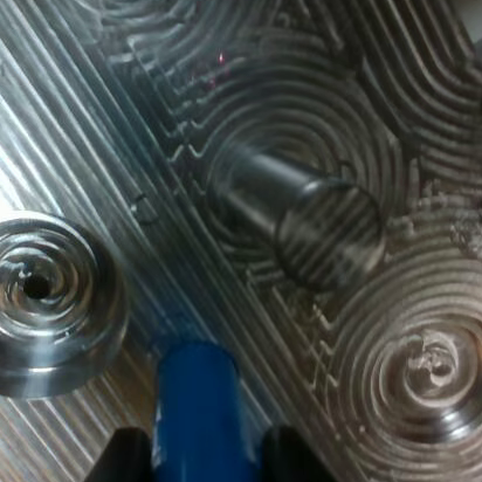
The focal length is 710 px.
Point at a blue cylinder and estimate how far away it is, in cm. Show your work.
Location: (207, 474)
Edge pixels: (153, 443), (249, 443)
Apparent size = 249 − 153 = 96 px
Real size ≈ 1.4 cm
Depth = focal length × real size / apparent size = 710 × 1.4 / 96 = 10.4 cm
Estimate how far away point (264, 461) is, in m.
0.10
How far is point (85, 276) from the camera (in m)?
0.15
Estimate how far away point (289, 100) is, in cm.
14.1
